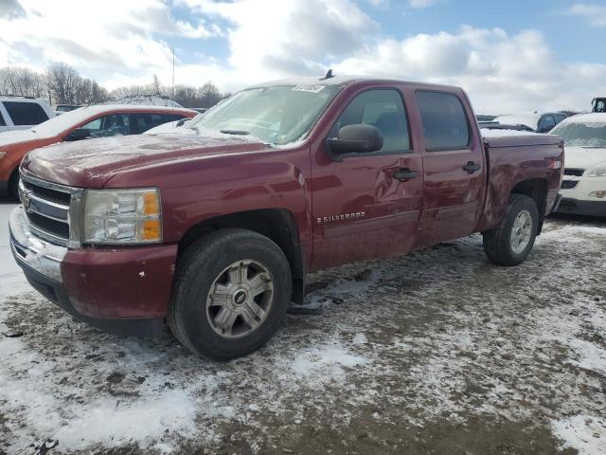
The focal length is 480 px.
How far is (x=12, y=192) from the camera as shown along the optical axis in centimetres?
732

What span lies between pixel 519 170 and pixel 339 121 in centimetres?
241

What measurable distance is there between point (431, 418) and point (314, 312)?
1427mm

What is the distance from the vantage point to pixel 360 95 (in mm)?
3617

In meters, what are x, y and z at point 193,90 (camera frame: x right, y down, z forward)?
(-10.98, -13.74, 48.56)

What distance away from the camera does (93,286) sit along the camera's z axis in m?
2.48

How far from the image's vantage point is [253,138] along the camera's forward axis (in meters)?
3.28

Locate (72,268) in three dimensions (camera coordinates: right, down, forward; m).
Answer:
(-1.18, 0.21, 2.48)

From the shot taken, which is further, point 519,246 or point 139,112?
point 139,112

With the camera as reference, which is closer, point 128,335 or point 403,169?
point 128,335

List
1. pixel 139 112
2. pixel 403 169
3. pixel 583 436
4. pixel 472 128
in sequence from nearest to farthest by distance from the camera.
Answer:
pixel 583 436 < pixel 403 169 < pixel 472 128 < pixel 139 112

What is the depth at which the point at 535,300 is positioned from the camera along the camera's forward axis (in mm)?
4234

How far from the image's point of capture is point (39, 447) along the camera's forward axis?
217 cm

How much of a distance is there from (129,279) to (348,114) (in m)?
1.93

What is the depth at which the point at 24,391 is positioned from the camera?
8.46ft

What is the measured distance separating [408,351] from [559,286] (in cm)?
228

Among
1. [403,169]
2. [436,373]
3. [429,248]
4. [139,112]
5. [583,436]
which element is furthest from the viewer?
[139,112]

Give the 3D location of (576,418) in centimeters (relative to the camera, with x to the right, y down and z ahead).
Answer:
(143, 100, 254)

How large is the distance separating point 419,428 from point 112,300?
170 centimetres

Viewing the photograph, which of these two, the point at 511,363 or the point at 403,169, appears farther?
the point at 403,169

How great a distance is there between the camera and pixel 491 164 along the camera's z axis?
4562 mm

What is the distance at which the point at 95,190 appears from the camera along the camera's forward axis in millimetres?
2463

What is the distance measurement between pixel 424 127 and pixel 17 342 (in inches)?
133
